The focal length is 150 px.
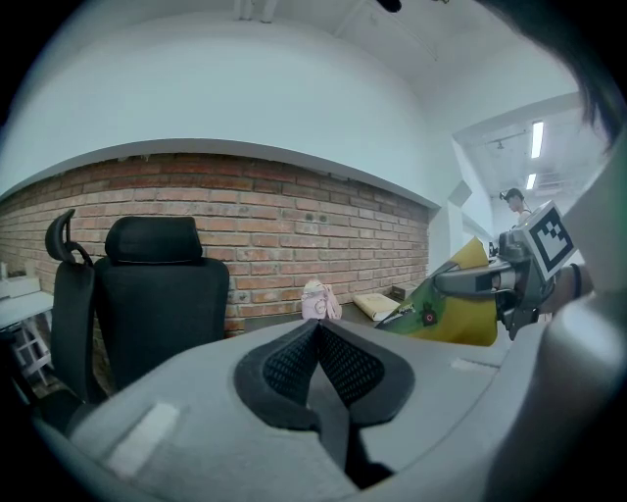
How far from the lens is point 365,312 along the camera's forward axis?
0.62 m

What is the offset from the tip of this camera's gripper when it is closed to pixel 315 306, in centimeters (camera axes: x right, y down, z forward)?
(-1.4, 17.0, 42.5)

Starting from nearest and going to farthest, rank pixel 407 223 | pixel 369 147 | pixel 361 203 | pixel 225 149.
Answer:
pixel 225 149
pixel 369 147
pixel 361 203
pixel 407 223

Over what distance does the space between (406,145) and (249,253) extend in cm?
115.8

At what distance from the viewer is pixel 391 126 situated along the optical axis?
2.432 ft

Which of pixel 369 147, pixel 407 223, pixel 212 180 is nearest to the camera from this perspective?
pixel 212 180

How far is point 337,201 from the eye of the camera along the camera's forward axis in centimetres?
74.4

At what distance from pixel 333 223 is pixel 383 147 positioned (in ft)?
1.74

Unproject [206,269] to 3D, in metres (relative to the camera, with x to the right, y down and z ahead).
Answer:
(-0.387, 0.076, 0.440)

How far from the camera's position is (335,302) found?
0.52 m

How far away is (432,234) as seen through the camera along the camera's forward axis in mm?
1137

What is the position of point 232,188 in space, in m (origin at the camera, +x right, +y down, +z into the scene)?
(-0.349, -0.241, 0.536)

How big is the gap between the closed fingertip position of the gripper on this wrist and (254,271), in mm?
536

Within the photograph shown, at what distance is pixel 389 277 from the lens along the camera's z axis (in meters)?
0.91

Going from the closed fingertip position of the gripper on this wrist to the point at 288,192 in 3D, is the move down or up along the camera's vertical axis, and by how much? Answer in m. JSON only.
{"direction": "up", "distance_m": 0.300}

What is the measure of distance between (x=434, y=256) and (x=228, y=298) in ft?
5.00

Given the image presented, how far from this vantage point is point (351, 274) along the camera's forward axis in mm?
773

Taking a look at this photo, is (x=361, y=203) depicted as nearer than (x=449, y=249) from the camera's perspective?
Yes

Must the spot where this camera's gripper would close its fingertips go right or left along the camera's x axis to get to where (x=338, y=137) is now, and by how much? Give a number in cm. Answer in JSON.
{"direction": "right", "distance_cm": 8.7}

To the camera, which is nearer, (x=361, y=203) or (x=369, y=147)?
(x=369, y=147)

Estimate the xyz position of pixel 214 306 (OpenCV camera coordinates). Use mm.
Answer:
(-351, 201, 421)

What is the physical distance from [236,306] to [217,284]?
143 mm

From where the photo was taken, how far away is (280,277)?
0.62 m

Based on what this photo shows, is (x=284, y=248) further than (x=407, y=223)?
No

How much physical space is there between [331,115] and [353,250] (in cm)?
69.5

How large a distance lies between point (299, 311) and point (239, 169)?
26.97 inches

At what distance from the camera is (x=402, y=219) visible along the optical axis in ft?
3.21
